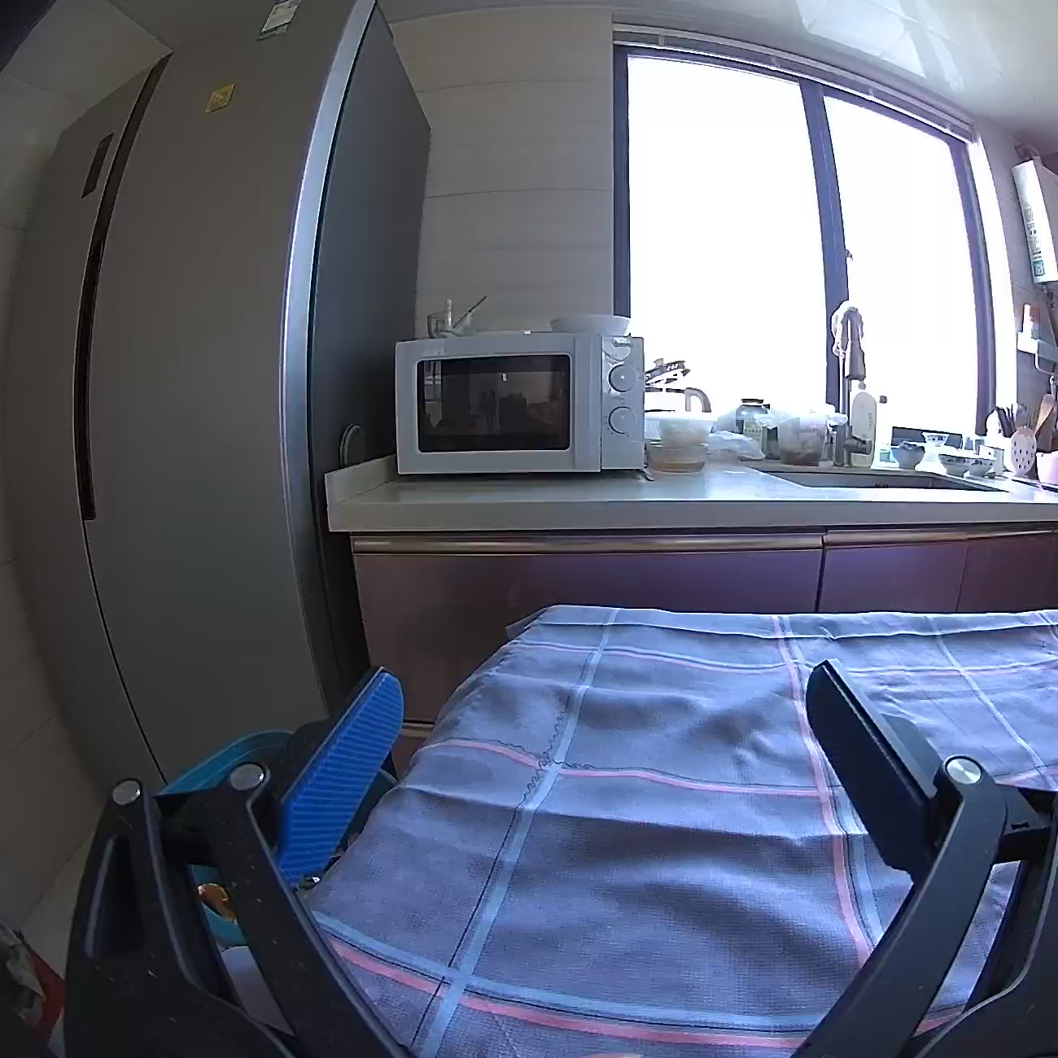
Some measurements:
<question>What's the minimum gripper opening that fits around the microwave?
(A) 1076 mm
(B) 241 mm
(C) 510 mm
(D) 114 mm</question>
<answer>(B) 241 mm</answer>
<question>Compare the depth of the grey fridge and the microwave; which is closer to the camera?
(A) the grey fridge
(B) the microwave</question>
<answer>(A) the grey fridge</answer>
